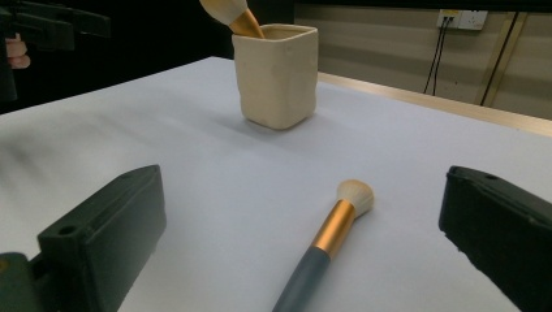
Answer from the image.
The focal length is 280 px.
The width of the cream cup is 10 cm.
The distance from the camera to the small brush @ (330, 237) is 19 cm.
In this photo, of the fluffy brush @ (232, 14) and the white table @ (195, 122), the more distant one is the white table.
